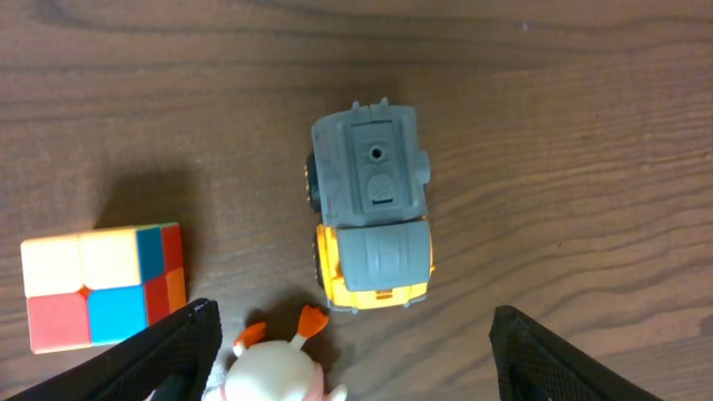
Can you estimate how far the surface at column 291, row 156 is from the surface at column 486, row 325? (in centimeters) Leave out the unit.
16.1
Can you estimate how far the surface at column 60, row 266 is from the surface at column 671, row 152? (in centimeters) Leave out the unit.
35.6
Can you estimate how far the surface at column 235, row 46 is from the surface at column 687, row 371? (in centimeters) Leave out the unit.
35.9
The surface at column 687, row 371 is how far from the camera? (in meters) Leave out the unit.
0.239
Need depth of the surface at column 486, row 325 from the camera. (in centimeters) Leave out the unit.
22.7
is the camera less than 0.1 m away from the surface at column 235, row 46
No.
